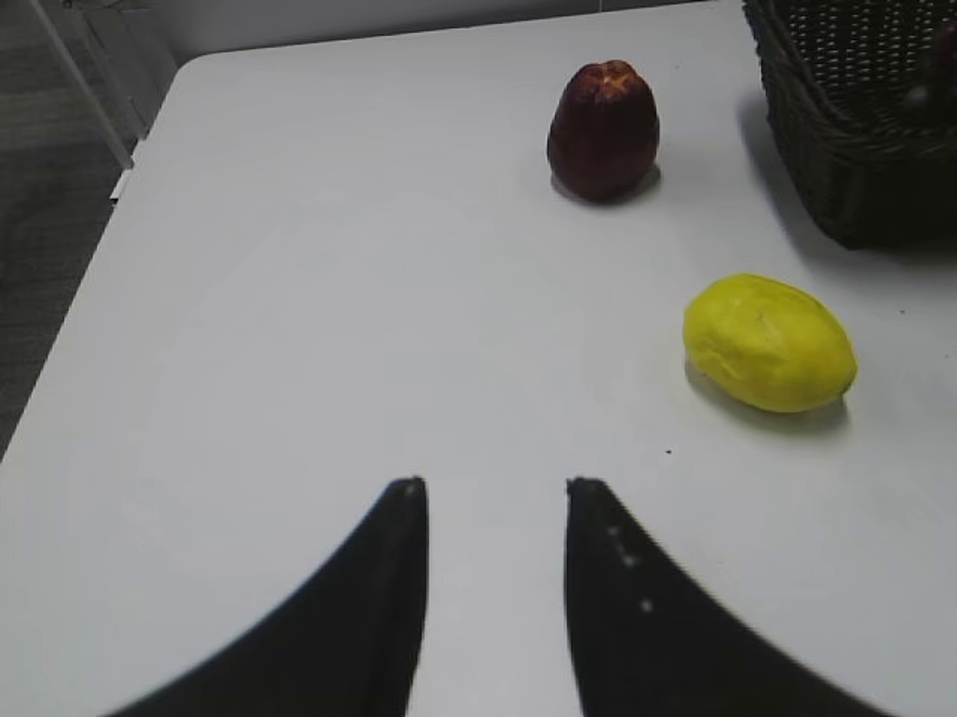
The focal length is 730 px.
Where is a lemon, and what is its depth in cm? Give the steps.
Position in the image: (770, 341)
Opposite edges: (741, 402), (798, 289)
Span in pixels = sqrt((798 - 741)^2 + (402 - 289)^2) = 127 px
Actual span ≈ 5.9 cm
Depth = focal length * actual span / span in pixels = 730 * 5.9 / 127 = 33.9 cm
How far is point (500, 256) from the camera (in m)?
0.449
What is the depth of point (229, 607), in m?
0.327
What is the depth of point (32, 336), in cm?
146.2
